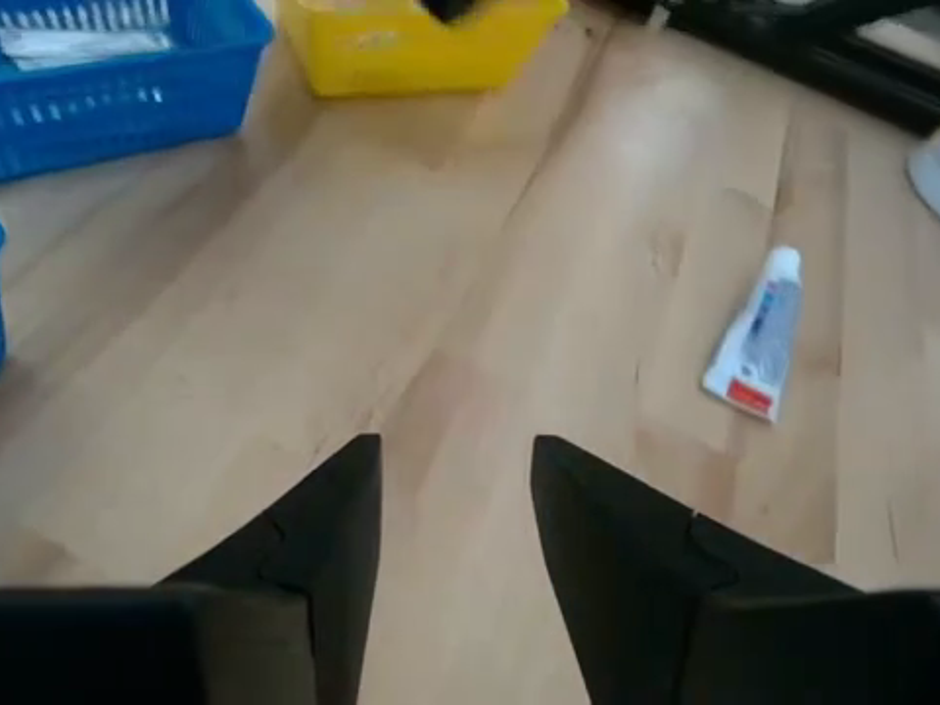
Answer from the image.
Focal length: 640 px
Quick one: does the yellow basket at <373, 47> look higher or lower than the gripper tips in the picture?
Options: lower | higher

higher

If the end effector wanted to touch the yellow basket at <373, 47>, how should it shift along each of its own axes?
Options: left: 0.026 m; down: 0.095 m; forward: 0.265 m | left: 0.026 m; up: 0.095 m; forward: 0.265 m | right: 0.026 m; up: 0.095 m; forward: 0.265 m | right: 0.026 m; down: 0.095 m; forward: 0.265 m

left: 0.026 m; up: 0.095 m; forward: 0.265 m

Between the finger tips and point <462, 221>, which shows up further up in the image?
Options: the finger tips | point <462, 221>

point <462, 221>

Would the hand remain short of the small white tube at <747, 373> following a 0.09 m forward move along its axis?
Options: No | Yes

Yes

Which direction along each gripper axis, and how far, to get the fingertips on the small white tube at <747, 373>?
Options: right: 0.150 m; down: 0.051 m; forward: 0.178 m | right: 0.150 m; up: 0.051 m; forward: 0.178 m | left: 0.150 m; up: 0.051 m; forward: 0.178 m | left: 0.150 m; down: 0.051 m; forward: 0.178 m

right: 0.150 m; down: 0.051 m; forward: 0.178 m

